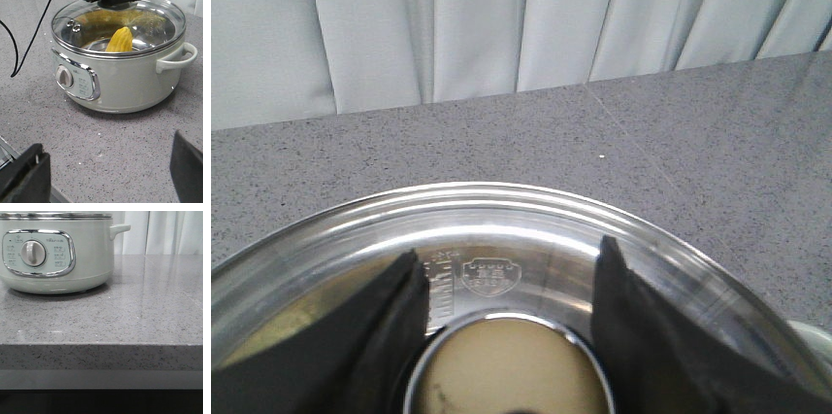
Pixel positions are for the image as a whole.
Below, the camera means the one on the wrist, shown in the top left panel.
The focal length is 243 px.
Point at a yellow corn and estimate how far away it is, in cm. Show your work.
Position in the image: (120, 39)
Edges: (110, 39), (132, 39)
Apparent size = 132 - 110 = 22 px
Actual size ≈ 4.3 cm
Depth = focal length * actual size / apparent size = 243 * 4.3 / 22 = 47.5 cm
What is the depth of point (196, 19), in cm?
72.6
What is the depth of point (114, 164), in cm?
37.3
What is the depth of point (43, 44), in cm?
66.0
